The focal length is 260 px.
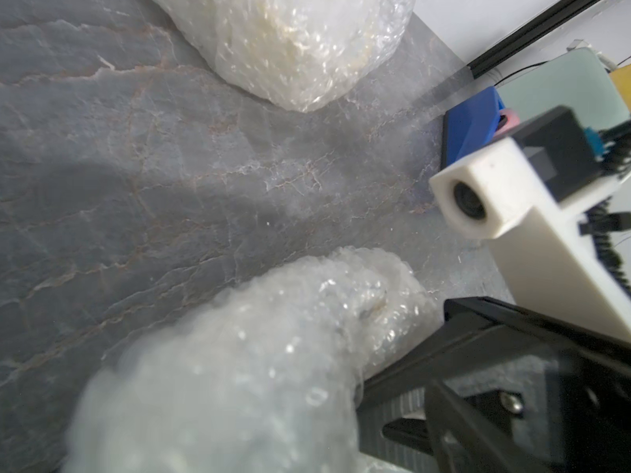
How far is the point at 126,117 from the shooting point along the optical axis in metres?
0.118

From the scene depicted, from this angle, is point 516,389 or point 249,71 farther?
point 249,71

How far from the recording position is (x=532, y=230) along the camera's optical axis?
10.7cm

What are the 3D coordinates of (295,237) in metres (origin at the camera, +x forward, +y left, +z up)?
(0.171, 0.013, -0.001)

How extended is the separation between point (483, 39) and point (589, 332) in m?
0.669

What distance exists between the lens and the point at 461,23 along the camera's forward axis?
1.709ft

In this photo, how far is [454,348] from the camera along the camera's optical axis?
4.48 inches

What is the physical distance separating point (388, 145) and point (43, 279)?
28.0 cm

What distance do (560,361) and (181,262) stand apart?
0.153 m

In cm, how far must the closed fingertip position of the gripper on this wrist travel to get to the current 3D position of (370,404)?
3.5

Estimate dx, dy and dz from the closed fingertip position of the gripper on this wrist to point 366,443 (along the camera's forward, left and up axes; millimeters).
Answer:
(15, -27, -28)

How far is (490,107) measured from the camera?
0.364 metres

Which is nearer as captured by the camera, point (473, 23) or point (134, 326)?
point (134, 326)

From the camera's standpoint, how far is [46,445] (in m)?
0.080

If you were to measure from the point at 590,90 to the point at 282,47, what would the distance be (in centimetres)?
50.8

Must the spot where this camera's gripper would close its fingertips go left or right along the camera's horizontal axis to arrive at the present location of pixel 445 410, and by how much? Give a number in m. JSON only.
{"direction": "right", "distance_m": 0.046}

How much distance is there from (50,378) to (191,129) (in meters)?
0.116

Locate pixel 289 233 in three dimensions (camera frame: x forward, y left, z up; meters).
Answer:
(0.168, 0.017, 0.001)

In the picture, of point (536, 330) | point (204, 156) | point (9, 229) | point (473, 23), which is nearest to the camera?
point (9, 229)

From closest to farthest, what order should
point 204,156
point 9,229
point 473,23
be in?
point 9,229
point 204,156
point 473,23

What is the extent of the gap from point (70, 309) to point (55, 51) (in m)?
0.101

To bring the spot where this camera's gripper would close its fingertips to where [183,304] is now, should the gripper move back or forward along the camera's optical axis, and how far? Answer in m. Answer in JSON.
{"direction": "forward", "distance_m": 0.023}

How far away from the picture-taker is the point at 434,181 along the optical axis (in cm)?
12.7

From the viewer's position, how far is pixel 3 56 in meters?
0.093

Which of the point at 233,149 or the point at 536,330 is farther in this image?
the point at 233,149

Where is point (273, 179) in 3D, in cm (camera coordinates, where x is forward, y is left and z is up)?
(16.9, 2.7, 3.4)

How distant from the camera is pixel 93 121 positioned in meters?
0.108
